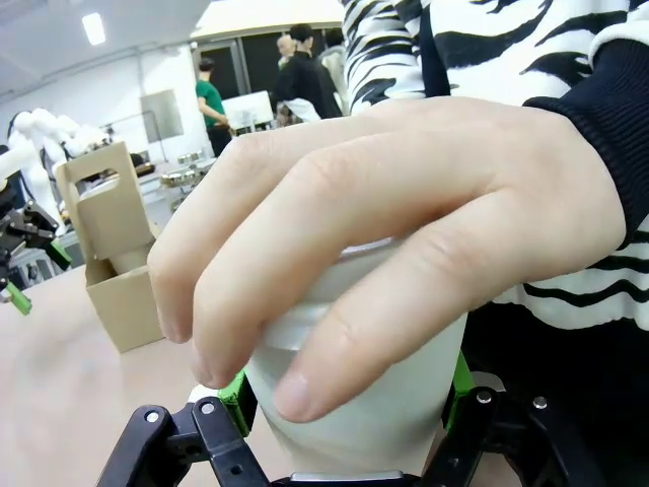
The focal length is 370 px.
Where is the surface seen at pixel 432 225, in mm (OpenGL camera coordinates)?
(23, 6, -78)

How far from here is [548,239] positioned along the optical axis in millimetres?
78

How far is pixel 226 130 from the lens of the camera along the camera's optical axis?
4.020m

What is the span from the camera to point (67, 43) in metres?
3.190

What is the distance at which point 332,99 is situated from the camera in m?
2.869

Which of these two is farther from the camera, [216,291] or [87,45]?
[87,45]

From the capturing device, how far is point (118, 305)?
13.95 inches

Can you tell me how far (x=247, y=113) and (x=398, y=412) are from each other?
16.618 feet

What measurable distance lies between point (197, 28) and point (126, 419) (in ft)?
21.010

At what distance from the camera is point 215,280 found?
0.081 metres

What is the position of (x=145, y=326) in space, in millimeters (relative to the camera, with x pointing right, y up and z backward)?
(-202, -83, -376)

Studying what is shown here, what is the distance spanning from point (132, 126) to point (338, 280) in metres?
6.467

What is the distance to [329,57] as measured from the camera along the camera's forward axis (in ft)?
9.507

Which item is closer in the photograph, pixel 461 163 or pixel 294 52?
pixel 461 163

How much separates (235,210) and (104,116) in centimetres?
648.9

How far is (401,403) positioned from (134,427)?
0.253 ft

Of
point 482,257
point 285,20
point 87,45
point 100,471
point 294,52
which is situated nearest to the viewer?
point 482,257

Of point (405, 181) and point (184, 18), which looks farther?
point (184, 18)

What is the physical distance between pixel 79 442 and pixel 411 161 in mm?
350

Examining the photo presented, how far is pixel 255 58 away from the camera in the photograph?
5.945 meters

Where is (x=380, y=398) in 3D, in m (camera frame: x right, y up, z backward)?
(0.016, -0.041, -0.099)

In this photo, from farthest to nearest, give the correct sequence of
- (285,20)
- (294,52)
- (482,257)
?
(285,20), (294,52), (482,257)

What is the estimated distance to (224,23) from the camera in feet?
17.672
